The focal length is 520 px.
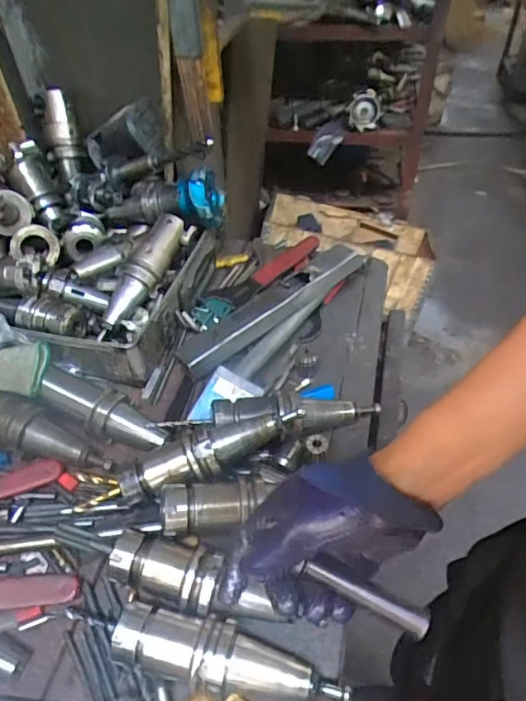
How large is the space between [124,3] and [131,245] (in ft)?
0.987

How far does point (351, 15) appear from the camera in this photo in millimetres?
1285

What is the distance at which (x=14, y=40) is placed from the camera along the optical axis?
2.809ft

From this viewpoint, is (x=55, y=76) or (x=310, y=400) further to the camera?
(x=55, y=76)

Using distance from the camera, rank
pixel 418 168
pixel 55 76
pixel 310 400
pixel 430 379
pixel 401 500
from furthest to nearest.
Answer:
pixel 418 168 > pixel 430 379 > pixel 55 76 > pixel 310 400 > pixel 401 500

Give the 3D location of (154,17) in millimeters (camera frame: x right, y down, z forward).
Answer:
(-138, -424, 666)

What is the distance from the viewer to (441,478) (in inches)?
13.35

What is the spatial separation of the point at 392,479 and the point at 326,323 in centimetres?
41.2

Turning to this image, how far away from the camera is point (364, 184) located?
168.1 centimetres

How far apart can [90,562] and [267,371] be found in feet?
0.942

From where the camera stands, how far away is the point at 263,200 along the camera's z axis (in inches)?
68.40

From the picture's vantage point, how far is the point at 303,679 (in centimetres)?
41.7

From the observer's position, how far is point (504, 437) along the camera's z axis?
0.348 meters

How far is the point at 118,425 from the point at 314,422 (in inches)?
8.65

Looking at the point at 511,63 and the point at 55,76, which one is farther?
the point at 511,63

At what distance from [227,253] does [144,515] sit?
0.440 m

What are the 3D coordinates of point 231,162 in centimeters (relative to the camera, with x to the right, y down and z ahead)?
(-9.0, -53.1, 147.6)

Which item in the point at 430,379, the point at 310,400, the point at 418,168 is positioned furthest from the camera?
the point at 418,168

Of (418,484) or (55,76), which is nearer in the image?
(418,484)

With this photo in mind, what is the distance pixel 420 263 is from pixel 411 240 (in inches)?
6.76

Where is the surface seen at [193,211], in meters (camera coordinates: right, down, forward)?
(-0.097, -0.195, 0.731)

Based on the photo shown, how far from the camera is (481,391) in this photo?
0.352 m

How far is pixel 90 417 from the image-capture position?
23.23 inches
